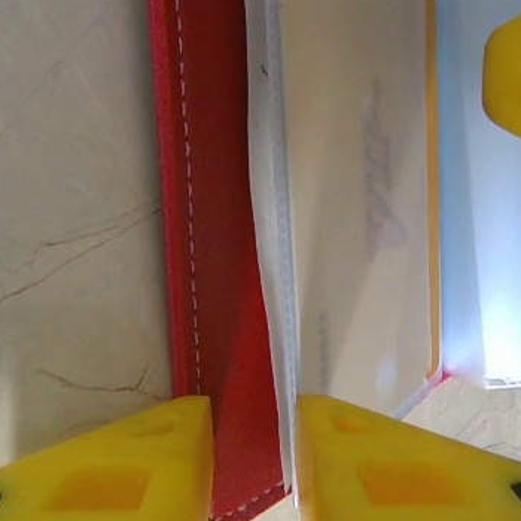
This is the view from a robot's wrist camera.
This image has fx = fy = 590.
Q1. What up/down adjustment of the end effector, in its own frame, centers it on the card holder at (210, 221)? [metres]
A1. up: 0.031 metres

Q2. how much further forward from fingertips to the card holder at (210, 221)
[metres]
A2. about 0.011 metres

